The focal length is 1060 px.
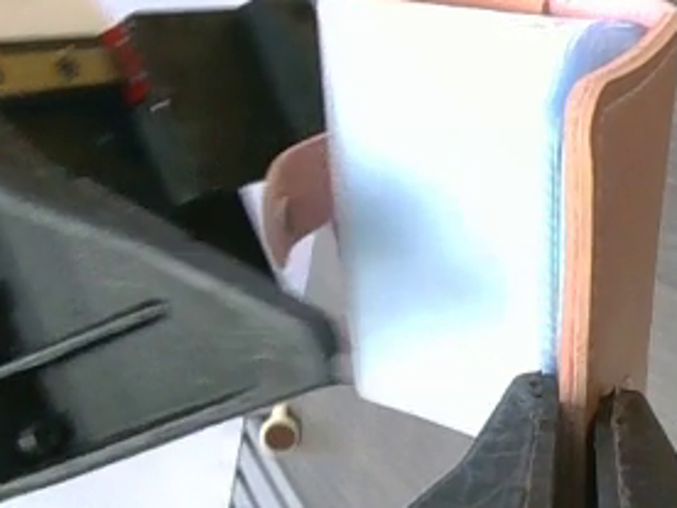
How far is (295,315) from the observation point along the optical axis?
0.626 ft

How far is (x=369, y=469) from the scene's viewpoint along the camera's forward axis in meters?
0.579

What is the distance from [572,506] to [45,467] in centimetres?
14.9

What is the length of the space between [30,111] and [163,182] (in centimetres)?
3.4

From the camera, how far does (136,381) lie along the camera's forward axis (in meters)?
0.216

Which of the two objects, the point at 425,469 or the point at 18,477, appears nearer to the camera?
the point at 18,477

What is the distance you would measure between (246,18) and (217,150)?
46mm

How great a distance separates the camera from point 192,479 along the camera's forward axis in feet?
2.757

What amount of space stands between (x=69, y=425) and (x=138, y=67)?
0.099m

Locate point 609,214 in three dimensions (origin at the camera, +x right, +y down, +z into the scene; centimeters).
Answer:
(3.2, -0.5, 12.3)

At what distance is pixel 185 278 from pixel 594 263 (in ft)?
0.327

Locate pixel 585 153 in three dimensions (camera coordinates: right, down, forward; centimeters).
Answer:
(2.8, -1.1, 11.7)

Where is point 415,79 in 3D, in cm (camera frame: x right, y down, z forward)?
(1.4, -3.0, 18.5)

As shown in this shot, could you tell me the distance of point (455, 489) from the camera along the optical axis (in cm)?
10.1

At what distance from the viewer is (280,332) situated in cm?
19.2

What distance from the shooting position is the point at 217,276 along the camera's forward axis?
19.9 cm

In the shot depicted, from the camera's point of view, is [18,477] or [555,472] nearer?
[555,472]

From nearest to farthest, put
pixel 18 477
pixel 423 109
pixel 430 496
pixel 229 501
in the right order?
pixel 430 496
pixel 423 109
pixel 18 477
pixel 229 501

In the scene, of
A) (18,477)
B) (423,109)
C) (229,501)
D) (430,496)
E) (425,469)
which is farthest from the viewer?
(229,501)

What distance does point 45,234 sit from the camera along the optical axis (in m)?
0.222

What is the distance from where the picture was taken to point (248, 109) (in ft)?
0.970
